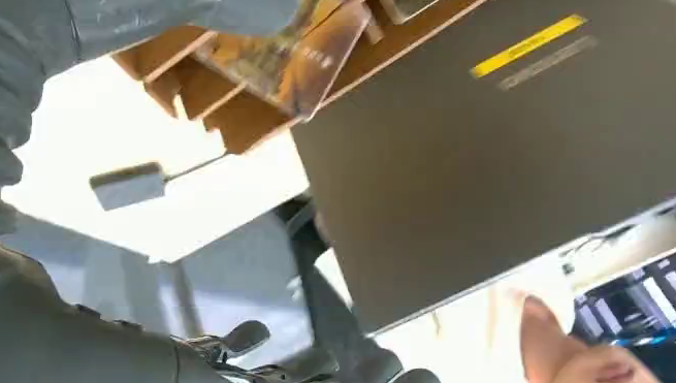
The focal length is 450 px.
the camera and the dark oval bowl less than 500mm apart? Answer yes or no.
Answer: Dark oval bowl not found
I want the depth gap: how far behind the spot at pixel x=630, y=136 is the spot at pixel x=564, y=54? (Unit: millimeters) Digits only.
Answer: 48
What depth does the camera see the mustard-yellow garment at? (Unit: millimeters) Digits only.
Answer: No mustard-yellow garment in this image
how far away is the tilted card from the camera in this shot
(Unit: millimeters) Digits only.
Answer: 206
